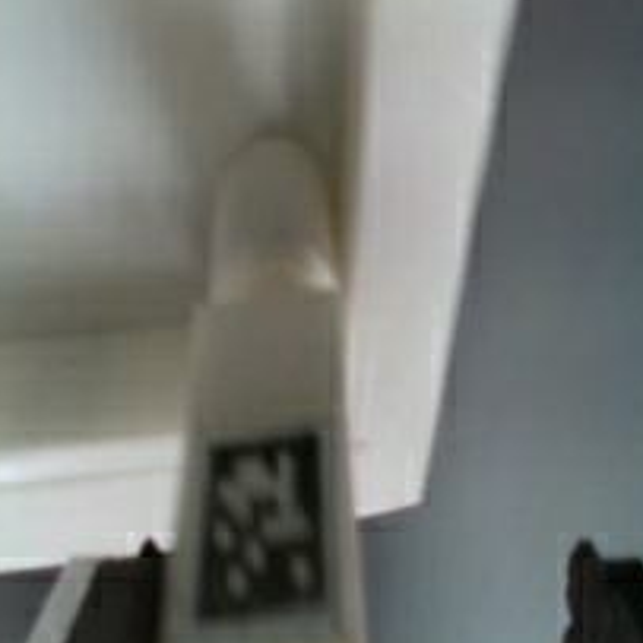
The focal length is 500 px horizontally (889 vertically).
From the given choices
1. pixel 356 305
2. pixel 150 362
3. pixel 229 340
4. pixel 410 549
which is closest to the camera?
pixel 229 340

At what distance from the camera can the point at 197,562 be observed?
0.272ft

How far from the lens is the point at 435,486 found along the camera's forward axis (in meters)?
0.204

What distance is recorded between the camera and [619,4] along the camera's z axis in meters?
0.134

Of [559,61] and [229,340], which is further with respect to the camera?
[559,61]

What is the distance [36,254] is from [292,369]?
0.085m

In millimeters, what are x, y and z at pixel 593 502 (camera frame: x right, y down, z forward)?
(123, 46, 223)

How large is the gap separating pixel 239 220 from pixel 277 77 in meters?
0.023

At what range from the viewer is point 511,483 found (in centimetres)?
21.0

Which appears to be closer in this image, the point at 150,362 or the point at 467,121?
the point at 467,121

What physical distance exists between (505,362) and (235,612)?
0.435 ft

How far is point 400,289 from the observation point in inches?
4.91

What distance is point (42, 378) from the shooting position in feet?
0.472

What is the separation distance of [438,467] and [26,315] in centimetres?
14.6

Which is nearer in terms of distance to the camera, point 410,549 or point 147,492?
point 147,492

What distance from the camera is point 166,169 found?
13.5 centimetres

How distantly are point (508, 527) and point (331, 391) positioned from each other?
15.7 cm

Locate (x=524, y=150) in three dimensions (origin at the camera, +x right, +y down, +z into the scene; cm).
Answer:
(6.0, -2.9, 14.8)

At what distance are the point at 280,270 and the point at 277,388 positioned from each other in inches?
0.91

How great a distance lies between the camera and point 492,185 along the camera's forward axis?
15.2 cm

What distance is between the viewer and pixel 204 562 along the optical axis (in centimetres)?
8.3

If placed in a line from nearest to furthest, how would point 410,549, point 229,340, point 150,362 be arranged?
point 229,340
point 150,362
point 410,549

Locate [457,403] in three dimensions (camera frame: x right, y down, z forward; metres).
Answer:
(0.051, 0.017, 0.187)
